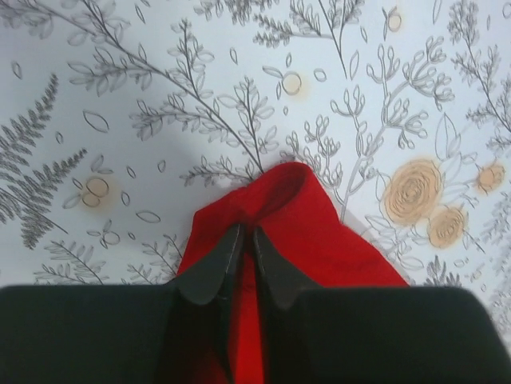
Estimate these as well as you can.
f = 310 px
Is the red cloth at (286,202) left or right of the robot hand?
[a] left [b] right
b
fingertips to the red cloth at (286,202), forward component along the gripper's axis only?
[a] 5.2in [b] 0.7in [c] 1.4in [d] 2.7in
b
